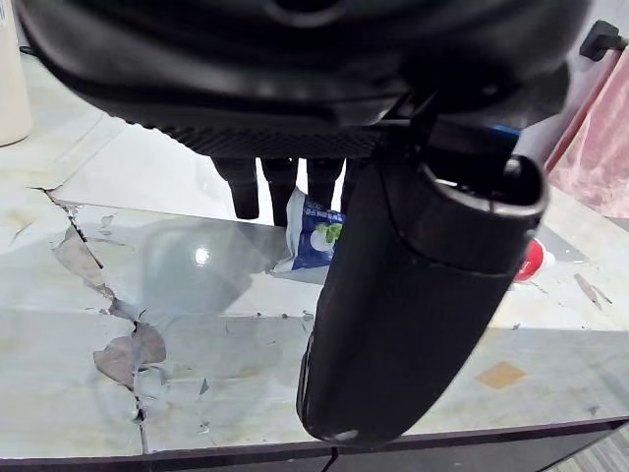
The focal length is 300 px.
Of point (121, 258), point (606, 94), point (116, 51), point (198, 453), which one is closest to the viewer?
point (116, 51)

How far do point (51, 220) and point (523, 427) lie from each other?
1.102 feet

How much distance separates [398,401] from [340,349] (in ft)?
0.059

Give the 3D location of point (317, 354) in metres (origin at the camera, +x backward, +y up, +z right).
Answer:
(-0.062, -0.022, -0.002)

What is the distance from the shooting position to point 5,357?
0.107 meters

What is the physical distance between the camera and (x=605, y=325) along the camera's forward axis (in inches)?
7.23

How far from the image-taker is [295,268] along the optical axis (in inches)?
5.70

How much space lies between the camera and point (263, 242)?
15.3 cm

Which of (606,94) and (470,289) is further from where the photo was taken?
(606,94)

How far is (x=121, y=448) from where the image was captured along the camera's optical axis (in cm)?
15.7

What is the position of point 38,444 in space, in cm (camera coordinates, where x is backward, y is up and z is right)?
(-14.2, -9.6, -14.2)

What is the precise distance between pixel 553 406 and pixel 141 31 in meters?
0.310

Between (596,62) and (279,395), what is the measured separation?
817 millimetres

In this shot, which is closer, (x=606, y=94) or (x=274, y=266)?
(x=274, y=266)

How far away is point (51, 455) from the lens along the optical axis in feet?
0.489

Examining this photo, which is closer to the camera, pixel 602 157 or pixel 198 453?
pixel 198 453

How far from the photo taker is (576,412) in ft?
0.791

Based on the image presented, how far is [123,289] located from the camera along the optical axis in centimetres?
11.5

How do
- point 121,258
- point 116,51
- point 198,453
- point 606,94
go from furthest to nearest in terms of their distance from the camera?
1. point 606,94
2. point 198,453
3. point 121,258
4. point 116,51

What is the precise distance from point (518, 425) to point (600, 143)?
0.683 metres

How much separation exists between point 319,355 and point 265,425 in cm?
13.8

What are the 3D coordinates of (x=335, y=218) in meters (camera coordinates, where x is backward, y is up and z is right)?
(-0.143, 0.014, 0.003)

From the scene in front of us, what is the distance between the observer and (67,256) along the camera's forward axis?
119 millimetres
